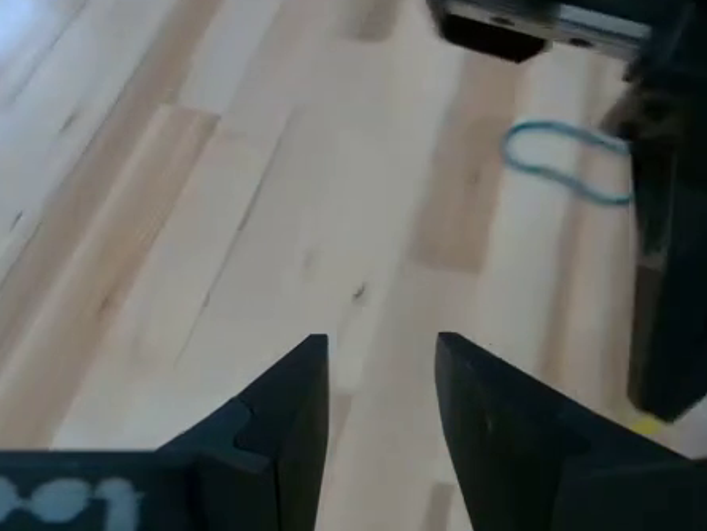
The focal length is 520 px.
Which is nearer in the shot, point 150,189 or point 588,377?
point 588,377

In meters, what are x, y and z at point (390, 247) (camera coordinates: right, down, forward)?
(0.019, -0.010, 0.273)

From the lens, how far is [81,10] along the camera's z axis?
1.284ft

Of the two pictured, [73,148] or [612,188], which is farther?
[73,148]

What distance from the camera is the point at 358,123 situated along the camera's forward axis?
0.31m

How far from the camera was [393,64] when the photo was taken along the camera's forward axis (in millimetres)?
334

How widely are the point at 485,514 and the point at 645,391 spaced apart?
0.227ft

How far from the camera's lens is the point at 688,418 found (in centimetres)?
22.1

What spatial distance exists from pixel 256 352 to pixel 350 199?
99mm

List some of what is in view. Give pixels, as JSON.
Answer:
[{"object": "blue band", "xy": [567, 143]}]

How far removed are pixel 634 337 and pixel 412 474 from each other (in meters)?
0.12

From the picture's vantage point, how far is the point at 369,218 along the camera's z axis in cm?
28.2

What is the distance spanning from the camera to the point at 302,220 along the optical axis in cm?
28.5

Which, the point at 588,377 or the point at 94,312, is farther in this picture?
the point at 94,312

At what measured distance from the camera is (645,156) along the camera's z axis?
144 mm

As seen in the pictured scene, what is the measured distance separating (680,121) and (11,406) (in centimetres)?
29.7

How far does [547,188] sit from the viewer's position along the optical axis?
0.921ft

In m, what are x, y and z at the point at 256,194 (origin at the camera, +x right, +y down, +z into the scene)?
(-0.056, -0.041, 0.296)
